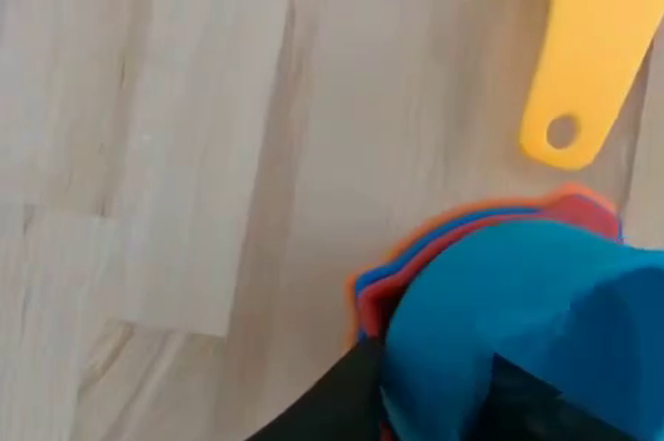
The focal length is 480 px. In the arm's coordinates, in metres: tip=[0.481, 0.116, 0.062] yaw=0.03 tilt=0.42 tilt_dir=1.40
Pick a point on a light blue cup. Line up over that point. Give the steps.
Light blue cup: pixel (593, 310)
Spot straight below the gripper: (421, 354)
Offset right in the picture ~ 0.043 m
Offset up in the picture ~ 0.010 m
Picture right, in the arm's axes = (cos(yaw), sin(yaw)) = (cos(0.03), sin(0.03)) = (1.000, 0.030)
Picture up, in the arm's axes = (-sin(yaw), cos(yaw)) = (-0.030, 1.000)
Move = offset right * picture right + offset up * picture up = 0.043 * (1.000, 0.030) + 0.010 * (-0.030, 1.000) = (0.043, 0.011) m
Goal = tip + move = (0.481, 0.116) + (0.043, 0.011) = (0.524, 0.127) m
Length of the move = sqrt(0.043**2 + 0.011**2) = 0.044 m
Lined up already (within 0.02 m)? 0.044 >= 0.02, so no
